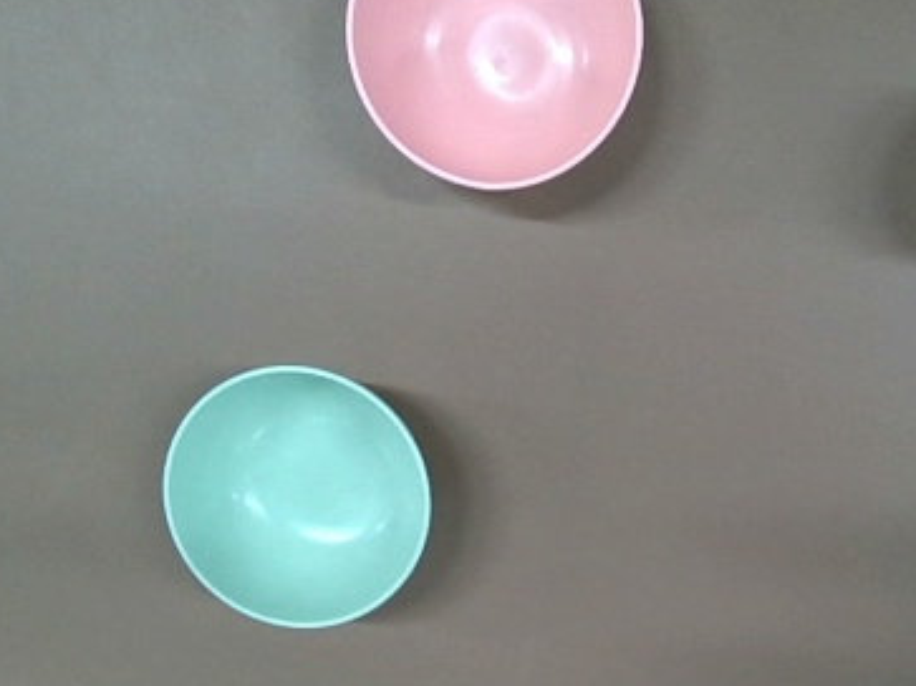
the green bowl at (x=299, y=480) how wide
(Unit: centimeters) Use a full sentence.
The real width of the green bowl at (x=299, y=480) is roughly 13.3 cm.
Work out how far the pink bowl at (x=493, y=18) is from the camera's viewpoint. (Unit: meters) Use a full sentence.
The pink bowl at (x=493, y=18) has a depth from the camera of 0.476 m.
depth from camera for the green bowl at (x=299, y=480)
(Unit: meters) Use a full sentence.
In camera coordinates, the green bowl at (x=299, y=480) has a depth of 0.534 m.
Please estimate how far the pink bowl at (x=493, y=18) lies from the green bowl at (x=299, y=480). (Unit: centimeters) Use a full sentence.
Measured in 3D, the distance from the pink bowl at (x=493, y=18) to the green bowl at (x=299, y=480) is 25.9 cm.
